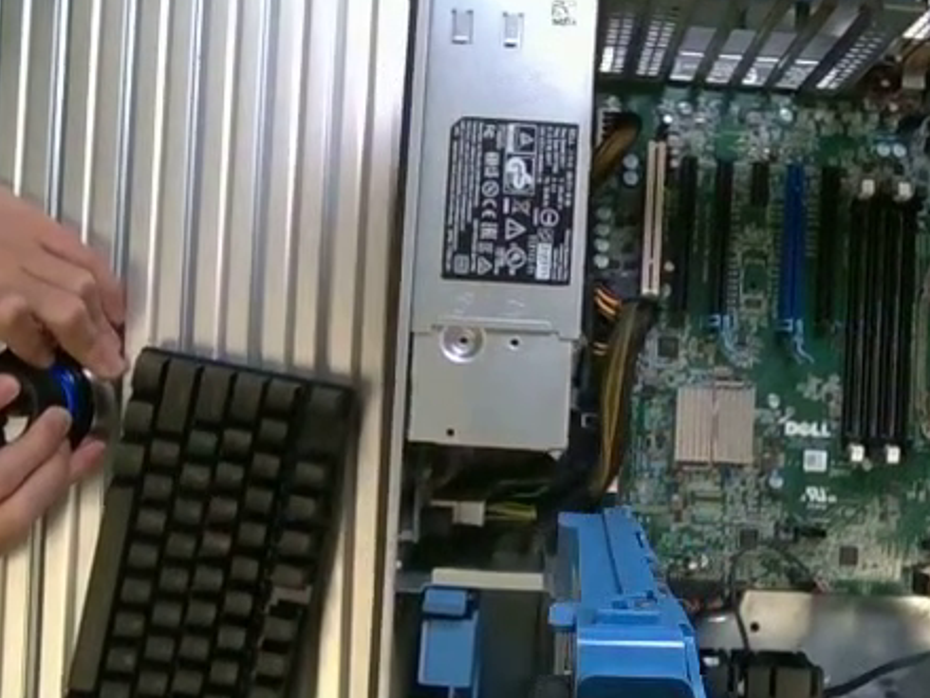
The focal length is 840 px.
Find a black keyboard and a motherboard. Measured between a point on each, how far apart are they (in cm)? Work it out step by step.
Black keyboard: pixel (206, 582), depth ≈ 45.5 cm
Motherboard: pixel (859, 328), depth ≈ 48.2 cm
Difference in the image plane ≈ 39.4 cm
Depth difference = 48.2 - 45.5 = 2.7 cm
Total distance = √(difference in the image plane² + depth difference²) = √(39.4² + 2.7²) = 39.5 cm
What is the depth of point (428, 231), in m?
0.328
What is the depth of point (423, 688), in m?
0.357
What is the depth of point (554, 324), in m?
0.329
